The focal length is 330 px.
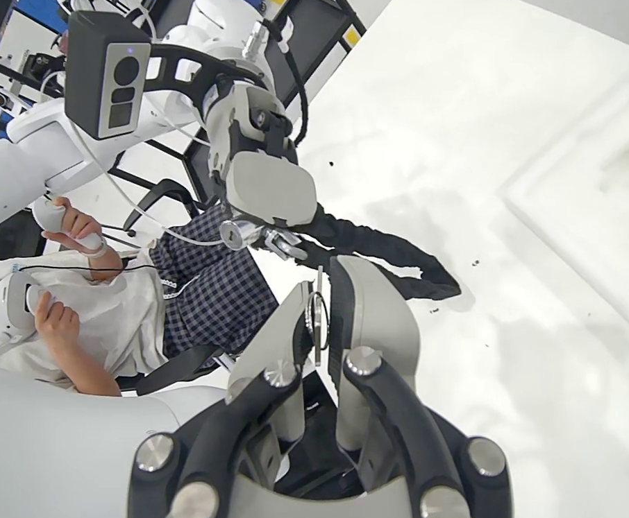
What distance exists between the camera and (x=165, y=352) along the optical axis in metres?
0.832

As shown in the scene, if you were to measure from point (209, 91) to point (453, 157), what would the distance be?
1.134ft

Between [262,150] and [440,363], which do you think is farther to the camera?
[440,363]

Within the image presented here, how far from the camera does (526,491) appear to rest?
0.325 metres

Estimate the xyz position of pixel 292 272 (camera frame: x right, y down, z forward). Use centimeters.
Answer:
(-4.2, 2.3, 61.2)

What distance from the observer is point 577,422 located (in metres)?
0.314

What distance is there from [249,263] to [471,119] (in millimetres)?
532

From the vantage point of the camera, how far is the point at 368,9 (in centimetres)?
158.8

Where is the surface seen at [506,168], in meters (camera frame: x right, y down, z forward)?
(0.252, -0.121, 0.423)

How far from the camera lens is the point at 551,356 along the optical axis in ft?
1.131

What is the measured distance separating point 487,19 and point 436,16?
0.302 feet

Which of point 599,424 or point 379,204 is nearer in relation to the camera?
point 599,424

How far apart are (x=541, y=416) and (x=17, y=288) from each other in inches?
38.44

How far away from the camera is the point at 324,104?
2.163ft

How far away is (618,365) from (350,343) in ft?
1.243

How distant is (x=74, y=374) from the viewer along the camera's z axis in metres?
0.677

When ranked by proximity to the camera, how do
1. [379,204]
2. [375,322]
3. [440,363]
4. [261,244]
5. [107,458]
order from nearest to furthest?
[375,322] < [261,244] < [107,458] < [440,363] < [379,204]

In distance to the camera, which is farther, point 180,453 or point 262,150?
point 262,150

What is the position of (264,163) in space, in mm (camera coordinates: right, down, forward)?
(-31, -59, 212)

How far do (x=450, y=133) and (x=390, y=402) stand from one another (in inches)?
19.58

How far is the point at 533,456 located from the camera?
330 mm

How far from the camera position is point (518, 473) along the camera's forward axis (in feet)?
1.098

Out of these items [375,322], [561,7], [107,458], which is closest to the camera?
[375,322]
